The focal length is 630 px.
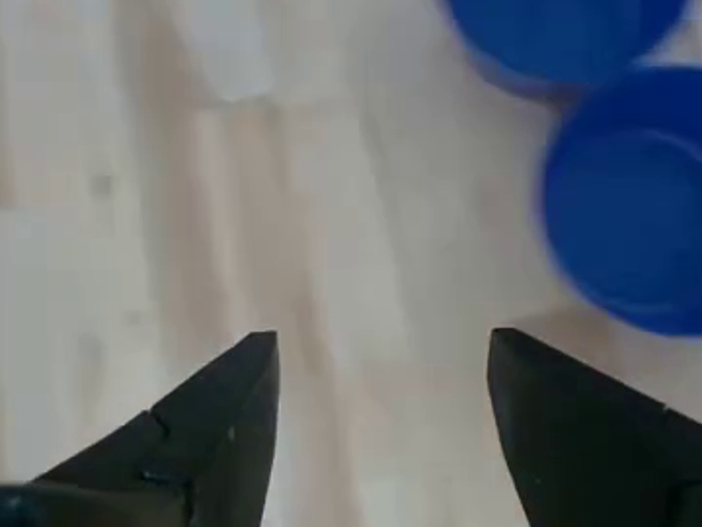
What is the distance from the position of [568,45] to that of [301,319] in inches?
8.00

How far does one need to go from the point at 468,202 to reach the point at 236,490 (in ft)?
0.874

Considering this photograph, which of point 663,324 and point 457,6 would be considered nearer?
point 663,324

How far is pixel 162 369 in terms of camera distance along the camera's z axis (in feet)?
1.055

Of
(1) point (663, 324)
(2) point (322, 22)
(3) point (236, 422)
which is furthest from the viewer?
(2) point (322, 22)

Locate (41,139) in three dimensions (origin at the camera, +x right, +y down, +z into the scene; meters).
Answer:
(-0.174, -0.070, 0.348)

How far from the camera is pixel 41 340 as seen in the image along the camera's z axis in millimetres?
329

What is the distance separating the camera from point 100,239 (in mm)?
336

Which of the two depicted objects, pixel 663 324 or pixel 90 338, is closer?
pixel 663 324

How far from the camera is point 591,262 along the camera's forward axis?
1.030 ft

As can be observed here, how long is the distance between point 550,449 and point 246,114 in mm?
291

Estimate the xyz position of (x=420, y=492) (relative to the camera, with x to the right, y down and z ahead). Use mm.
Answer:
(32, 108, 299)

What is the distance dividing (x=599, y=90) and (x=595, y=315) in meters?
0.106

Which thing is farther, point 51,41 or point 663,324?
point 51,41

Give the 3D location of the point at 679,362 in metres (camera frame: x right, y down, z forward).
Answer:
(0.155, 0.046, 0.303)

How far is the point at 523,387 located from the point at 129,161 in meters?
0.299

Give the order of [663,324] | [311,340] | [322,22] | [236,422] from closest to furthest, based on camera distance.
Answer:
[236,422] → [663,324] → [311,340] → [322,22]

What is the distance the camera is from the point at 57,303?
332 millimetres

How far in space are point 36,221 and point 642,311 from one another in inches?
12.46

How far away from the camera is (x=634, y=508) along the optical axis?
6.7cm

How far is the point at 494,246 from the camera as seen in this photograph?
320 millimetres

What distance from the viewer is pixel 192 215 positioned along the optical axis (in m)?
0.335

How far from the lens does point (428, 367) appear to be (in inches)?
12.25
